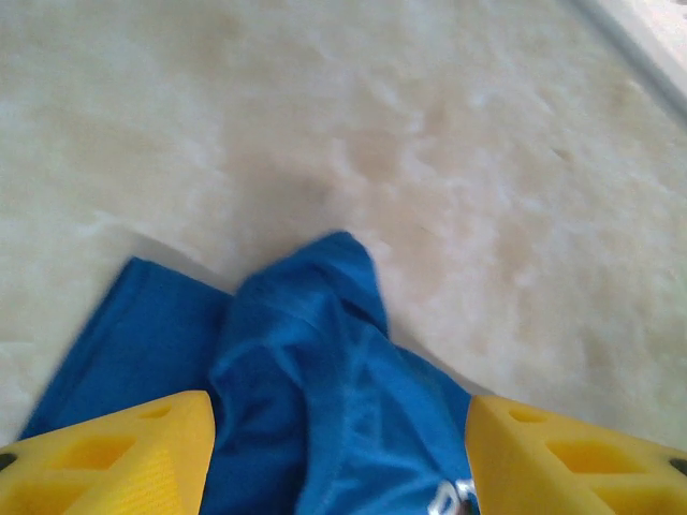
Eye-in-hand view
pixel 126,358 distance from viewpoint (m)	0.196
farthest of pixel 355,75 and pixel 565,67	pixel 565,67
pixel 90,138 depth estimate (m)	0.196
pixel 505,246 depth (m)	0.310
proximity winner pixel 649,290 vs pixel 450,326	pixel 450,326
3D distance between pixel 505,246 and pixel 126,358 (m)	0.256
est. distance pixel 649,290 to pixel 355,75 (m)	0.341
